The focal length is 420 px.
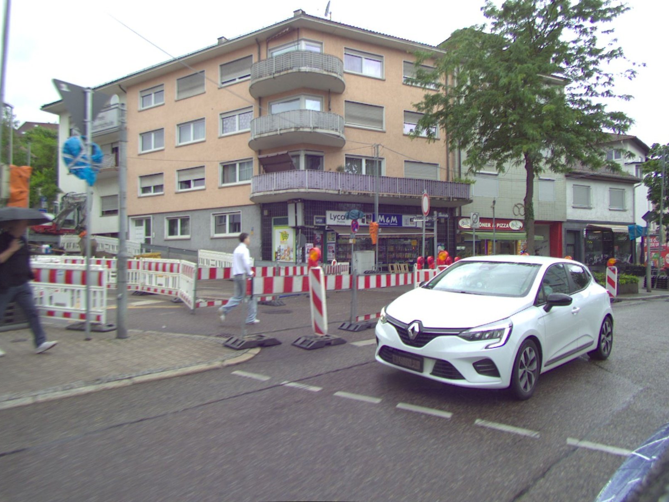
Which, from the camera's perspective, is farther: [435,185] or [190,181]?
[190,181]

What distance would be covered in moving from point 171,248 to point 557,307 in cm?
2196

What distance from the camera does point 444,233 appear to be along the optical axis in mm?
24483

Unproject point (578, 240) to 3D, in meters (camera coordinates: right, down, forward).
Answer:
(16.93, -0.74, 29.97)

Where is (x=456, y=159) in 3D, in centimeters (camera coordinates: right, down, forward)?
(709, -516, 2470)

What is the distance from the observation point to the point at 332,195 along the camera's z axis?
20.5 meters

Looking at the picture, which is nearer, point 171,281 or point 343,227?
point 171,281

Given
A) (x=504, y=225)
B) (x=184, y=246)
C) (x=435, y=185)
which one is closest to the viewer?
(x=435, y=185)

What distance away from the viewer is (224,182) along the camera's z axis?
23.3 m

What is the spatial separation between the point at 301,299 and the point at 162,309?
411 centimetres

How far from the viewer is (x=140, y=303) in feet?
32.9

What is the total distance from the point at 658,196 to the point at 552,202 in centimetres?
550

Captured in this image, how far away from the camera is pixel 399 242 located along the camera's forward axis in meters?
25.8

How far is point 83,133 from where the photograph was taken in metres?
6.78

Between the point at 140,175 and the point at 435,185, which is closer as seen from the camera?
the point at 435,185

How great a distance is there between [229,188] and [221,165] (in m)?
1.54

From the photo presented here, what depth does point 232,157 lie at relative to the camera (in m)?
22.8

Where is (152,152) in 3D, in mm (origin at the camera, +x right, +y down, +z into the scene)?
(-11663, -6083, 25934)

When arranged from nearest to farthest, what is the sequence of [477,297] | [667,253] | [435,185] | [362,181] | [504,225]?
[477,297]
[362,181]
[435,185]
[504,225]
[667,253]

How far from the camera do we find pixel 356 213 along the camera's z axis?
1853 centimetres

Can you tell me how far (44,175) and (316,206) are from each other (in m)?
25.3

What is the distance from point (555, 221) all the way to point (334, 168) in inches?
673

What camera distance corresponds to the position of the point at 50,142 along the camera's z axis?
3501 centimetres
